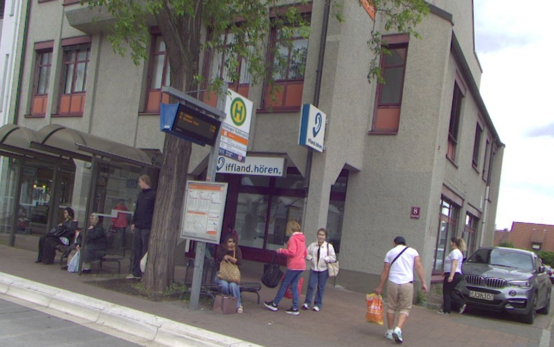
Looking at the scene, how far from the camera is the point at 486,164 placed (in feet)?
72.9

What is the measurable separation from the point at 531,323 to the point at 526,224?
255ft

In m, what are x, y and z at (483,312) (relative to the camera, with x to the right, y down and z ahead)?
(5.37, 3.46, 12.58)

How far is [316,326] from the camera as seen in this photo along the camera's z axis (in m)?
7.42

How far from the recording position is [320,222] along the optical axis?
424 inches

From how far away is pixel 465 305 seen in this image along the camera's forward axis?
414 inches

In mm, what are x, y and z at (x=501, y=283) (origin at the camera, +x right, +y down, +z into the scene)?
(5004, 2361, 10883)

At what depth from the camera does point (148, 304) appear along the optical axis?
719 centimetres

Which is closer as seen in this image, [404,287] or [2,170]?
[404,287]

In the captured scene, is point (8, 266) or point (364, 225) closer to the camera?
point (8, 266)

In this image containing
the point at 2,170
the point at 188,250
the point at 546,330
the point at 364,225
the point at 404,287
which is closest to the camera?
the point at 404,287

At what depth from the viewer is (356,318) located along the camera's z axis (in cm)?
870

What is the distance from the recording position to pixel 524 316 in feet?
35.6

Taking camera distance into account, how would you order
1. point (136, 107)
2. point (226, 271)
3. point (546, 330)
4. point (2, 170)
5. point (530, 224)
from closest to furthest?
1. point (226, 271)
2. point (546, 330)
3. point (136, 107)
4. point (2, 170)
5. point (530, 224)

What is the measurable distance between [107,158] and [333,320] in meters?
5.22

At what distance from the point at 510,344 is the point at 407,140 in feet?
18.5

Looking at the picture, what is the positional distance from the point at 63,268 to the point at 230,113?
485 centimetres

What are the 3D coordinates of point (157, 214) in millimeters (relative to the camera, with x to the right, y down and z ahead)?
(-2115, 701, 8552)

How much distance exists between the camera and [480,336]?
27.7 feet

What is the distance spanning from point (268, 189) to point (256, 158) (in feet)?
5.00

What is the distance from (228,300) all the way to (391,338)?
2.53 meters

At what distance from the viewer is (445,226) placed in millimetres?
18128

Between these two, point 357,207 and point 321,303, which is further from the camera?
point 357,207
